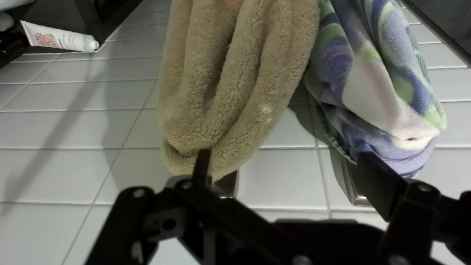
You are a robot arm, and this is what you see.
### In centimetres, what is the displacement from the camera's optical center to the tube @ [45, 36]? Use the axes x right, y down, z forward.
(-34.1, -17.2, 48.3)

